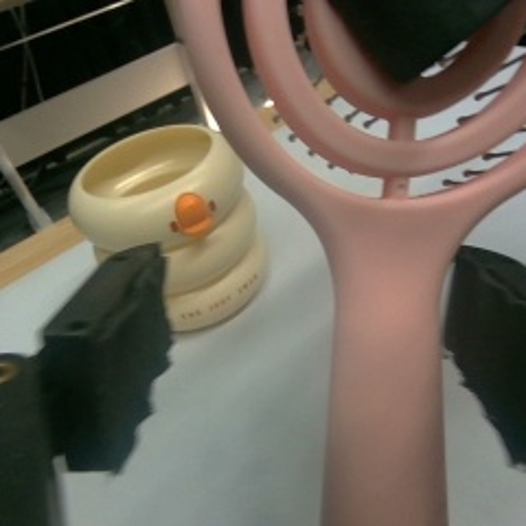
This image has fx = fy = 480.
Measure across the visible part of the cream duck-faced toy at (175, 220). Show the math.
True size ≈ 12.8 cm
Endpoints: (123, 140), (234, 311)
Size in the image = √((234 - 123)² + (311 - 140)²) = 204 px
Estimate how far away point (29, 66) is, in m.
1.61
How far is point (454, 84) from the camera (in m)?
0.08
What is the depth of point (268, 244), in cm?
35.1
